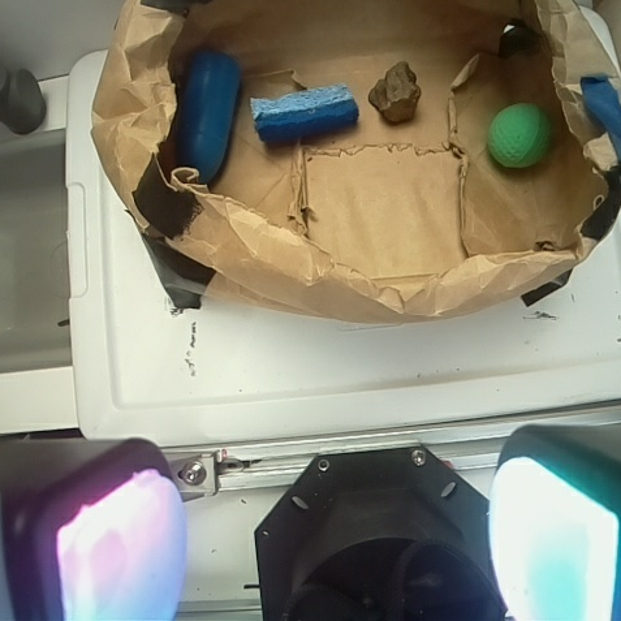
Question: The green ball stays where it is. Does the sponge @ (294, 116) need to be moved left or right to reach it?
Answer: right

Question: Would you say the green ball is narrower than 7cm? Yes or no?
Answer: Yes.

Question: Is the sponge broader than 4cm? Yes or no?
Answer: No.

